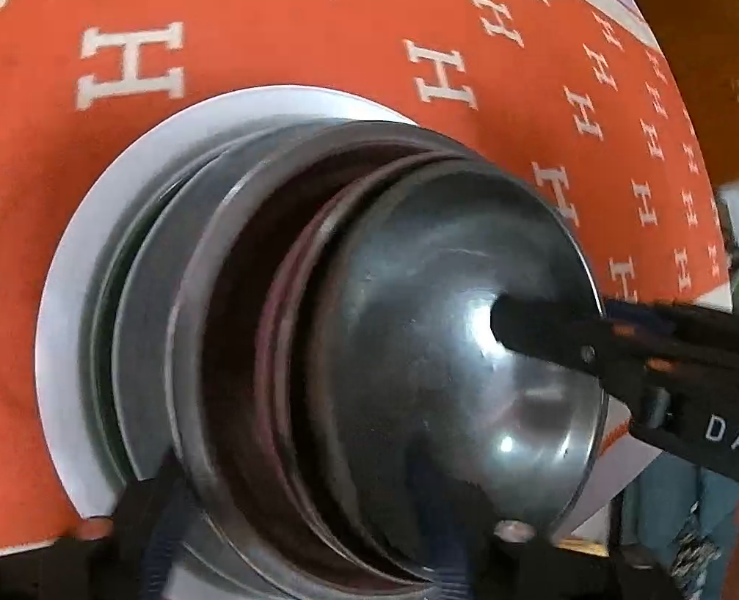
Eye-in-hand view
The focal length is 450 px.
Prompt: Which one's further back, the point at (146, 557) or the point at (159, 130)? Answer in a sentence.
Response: I'd go with the point at (159, 130).

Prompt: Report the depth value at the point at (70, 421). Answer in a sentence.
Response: It's roughly 114 mm from the lens.

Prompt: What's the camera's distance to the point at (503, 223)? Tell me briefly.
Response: Looks like 126 mm.

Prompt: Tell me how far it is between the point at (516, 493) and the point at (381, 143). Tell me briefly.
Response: 111 mm or so.

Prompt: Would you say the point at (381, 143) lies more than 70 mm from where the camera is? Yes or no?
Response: yes

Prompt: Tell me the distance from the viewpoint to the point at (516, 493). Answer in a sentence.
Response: It's roughly 121 mm from the lens.

